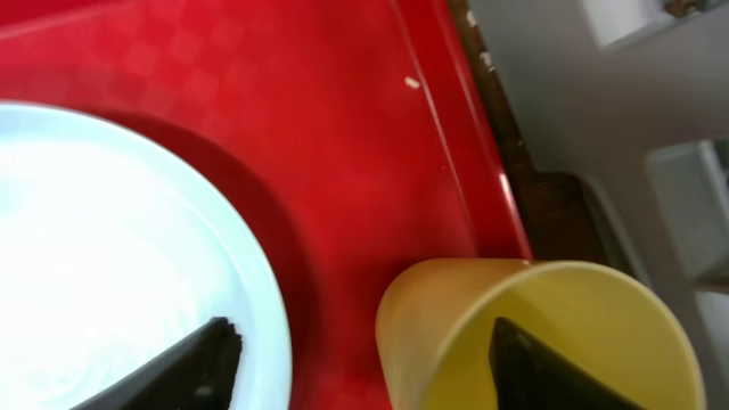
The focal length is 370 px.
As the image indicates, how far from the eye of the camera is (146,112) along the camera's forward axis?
0.478ft

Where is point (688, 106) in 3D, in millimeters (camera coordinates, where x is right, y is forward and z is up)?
(91, 103, 28)

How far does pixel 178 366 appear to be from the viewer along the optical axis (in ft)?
0.221

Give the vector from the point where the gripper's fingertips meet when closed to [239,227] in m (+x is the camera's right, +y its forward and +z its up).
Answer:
(-0.045, 0.039, 0.026)

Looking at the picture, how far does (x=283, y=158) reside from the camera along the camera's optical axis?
0.509 feet

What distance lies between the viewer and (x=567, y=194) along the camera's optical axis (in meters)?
0.176

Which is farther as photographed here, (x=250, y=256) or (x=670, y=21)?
(x=250, y=256)

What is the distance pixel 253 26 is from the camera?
15.2 cm

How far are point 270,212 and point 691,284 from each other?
0.514 feet

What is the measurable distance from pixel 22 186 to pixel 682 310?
249 mm

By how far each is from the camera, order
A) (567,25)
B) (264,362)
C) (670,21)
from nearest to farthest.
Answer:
(670,21), (567,25), (264,362)

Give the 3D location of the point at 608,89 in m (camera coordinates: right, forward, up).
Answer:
(0.080, 0.121, 0.039)

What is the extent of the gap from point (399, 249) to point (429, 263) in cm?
1.7

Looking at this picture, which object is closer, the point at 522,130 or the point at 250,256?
the point at 250,256

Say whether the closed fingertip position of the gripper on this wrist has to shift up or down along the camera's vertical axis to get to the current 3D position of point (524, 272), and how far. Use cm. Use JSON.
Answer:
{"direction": "up", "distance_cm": 1.9}

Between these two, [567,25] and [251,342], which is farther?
[251,342]

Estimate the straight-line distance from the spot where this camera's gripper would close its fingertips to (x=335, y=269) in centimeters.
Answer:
6.5

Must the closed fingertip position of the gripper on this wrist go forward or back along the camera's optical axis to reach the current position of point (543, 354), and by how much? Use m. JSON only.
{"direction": "back", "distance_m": 0.024}

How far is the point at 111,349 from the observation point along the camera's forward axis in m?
0.143

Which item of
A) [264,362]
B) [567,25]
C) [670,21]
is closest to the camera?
[670,21]

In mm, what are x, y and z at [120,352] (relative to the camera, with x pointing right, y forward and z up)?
(-96, 143, -57)

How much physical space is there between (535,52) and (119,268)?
180mm

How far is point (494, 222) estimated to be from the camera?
16.3cm

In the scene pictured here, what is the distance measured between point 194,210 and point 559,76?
0.144 meters

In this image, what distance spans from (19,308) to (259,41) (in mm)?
138

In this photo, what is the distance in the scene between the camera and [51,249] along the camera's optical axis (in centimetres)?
13.9

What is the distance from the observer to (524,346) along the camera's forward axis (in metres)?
0.076
